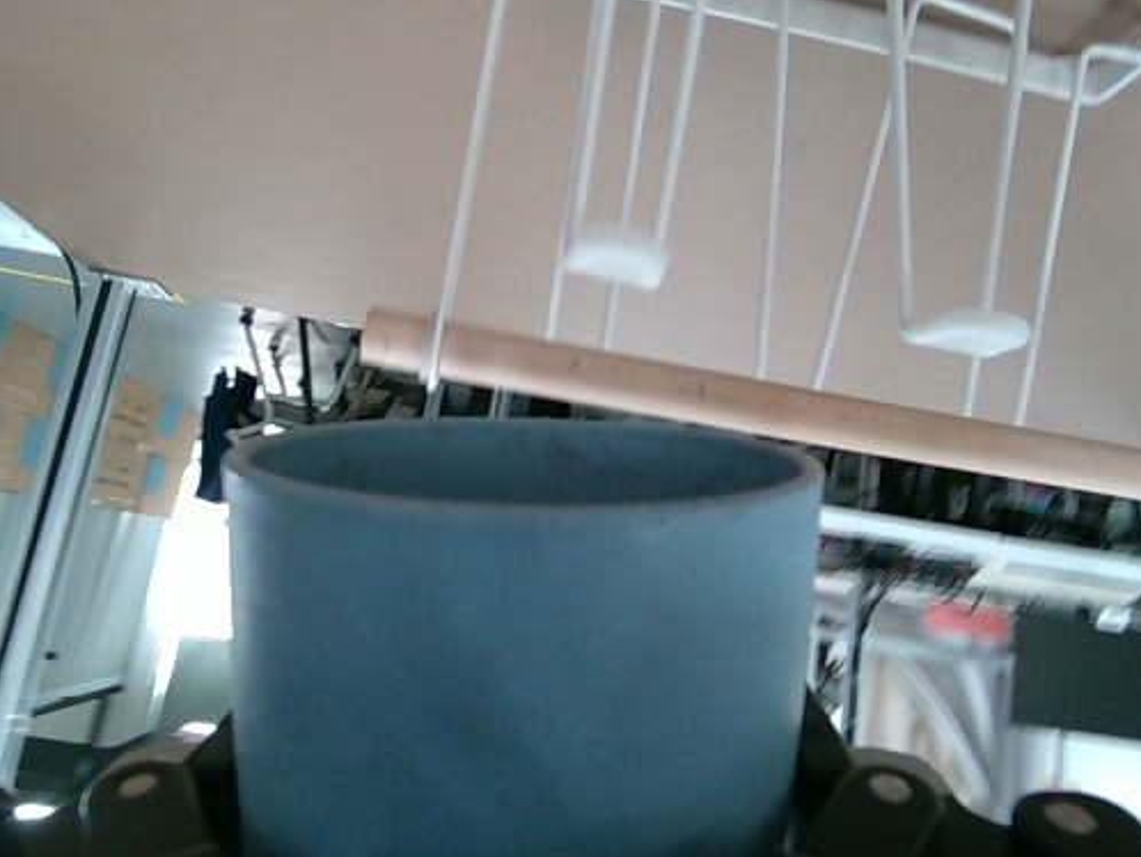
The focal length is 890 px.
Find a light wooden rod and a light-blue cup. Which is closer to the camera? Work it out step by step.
Light wooden rod: at (502, 360), depth ~ 21.2 cm
Light-blue cup: at (523, 635), depth ~ 9.2 cm
Depths: 9.2 < 21.2
Closer: light-blue cup
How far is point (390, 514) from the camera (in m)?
0.091
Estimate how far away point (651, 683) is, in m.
0.096
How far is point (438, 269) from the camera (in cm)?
69.1
